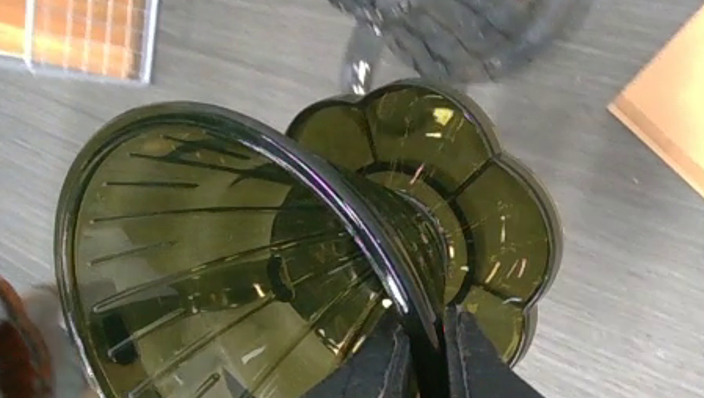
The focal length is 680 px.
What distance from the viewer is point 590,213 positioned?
303 millimetres

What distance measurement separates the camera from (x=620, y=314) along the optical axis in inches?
11.67

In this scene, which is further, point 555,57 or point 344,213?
point 555,57

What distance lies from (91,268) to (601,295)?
0.221 meters

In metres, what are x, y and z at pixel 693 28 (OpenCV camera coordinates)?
(0.144, -0.072, 0.273)

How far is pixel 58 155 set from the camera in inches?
20.98

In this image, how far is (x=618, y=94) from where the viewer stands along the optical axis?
294mm

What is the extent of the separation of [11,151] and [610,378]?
481 millimetres

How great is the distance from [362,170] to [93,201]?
0.208 ft

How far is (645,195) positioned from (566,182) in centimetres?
3.7

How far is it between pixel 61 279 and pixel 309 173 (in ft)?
0.268

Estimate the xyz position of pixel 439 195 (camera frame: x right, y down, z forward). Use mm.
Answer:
(23, -1, 173)

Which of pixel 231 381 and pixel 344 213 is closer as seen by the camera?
pixel 344 213

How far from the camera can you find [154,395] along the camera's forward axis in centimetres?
18.3

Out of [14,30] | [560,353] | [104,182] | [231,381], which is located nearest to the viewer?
[104,182]

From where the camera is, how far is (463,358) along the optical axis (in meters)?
0.106

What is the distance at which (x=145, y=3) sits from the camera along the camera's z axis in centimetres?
46.6

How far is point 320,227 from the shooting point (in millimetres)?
207

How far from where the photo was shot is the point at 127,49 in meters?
0.469

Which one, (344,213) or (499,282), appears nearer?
(344,213)

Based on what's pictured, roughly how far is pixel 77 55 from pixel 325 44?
0.200 metres

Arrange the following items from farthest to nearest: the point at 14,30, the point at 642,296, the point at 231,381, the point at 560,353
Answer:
1. the point at 14,30
2. the point at 560,353
3. the point at 642,296
4. the point at 231,381

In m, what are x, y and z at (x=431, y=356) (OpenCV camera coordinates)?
(0.014, 0.027, 0.115)
